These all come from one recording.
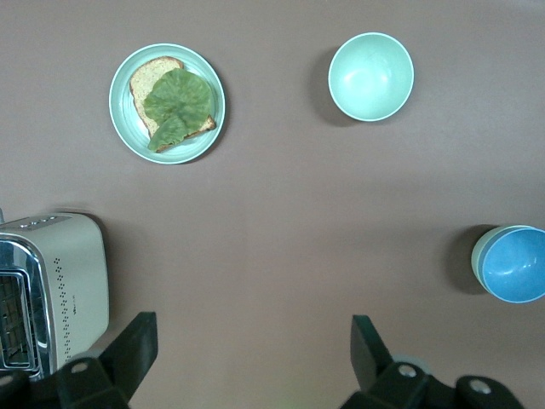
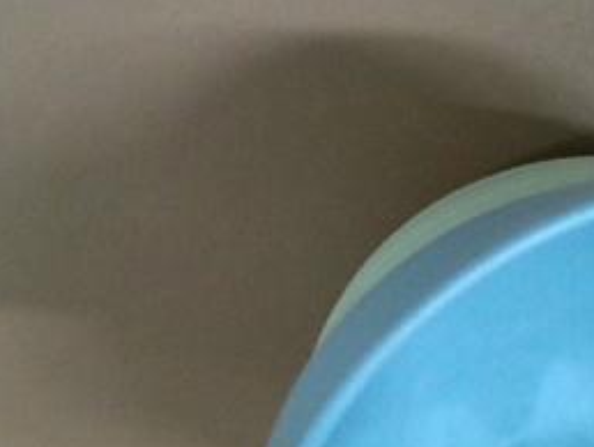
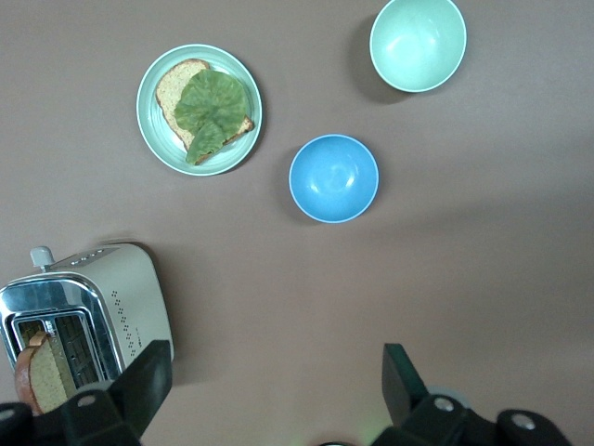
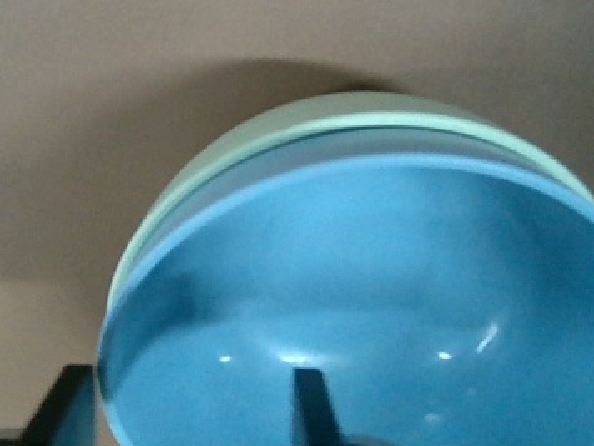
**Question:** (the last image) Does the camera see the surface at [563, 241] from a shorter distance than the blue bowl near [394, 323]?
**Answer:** Yes.

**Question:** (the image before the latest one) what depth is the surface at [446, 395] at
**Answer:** 10.7cm.

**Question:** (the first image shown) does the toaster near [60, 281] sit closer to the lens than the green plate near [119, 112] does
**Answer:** Yes.

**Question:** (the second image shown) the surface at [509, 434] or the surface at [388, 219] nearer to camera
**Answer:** The surface at [509, 434].

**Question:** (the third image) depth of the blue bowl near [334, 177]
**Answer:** 58.7cm.

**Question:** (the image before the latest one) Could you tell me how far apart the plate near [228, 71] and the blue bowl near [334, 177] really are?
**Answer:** 23.5cm.

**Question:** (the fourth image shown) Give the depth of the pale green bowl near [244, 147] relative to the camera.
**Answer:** 14.3cm.

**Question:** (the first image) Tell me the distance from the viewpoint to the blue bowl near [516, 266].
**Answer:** 59.7cm.

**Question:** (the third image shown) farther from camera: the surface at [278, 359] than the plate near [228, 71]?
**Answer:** Yes.

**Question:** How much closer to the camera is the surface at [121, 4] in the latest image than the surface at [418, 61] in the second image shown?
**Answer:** 3.0cm.

